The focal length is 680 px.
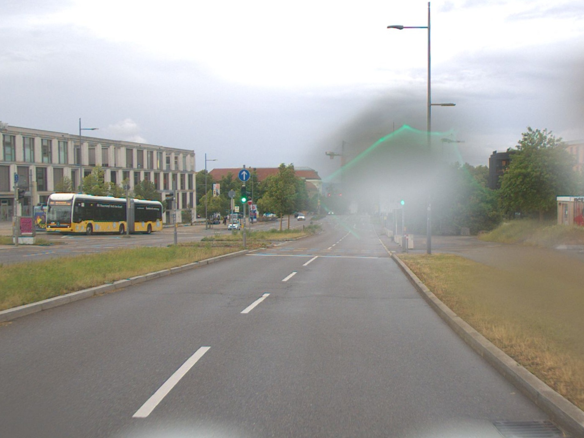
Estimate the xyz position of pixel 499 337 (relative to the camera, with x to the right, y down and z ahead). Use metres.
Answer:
(2.52, 1.37, 8.20)

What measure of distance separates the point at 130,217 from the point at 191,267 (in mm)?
48614

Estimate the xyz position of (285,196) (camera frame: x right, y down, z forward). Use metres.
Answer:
(-0.61, -2.06, 66.99)

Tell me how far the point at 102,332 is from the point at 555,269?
1334 centimetres

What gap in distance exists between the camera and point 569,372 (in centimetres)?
634

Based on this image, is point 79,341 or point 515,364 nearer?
point 515,364

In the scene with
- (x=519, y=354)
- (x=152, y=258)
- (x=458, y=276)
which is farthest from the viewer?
(x=152, y=258)

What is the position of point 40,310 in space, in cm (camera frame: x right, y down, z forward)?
(-399, 139, 1103)

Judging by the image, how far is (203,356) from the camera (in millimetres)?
7659

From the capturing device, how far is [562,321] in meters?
9.16

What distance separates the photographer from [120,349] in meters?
7.96

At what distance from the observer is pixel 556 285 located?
1406cm

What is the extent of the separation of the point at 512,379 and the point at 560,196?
3949 centimetres

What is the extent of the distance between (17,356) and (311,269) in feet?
44.2

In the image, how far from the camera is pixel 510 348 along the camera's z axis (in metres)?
7.62

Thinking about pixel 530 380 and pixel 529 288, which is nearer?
pixel 530 380

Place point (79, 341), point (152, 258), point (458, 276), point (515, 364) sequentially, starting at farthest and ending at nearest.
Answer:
point (152, 258), point (458, 276), point (79, 341), point (515, 364)

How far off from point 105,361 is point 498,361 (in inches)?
164

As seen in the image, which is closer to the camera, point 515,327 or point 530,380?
point 530,380

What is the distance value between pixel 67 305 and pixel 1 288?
248 cm

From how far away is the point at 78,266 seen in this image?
58.9 ft

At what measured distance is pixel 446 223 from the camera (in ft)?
220

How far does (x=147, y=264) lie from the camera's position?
61.2ft
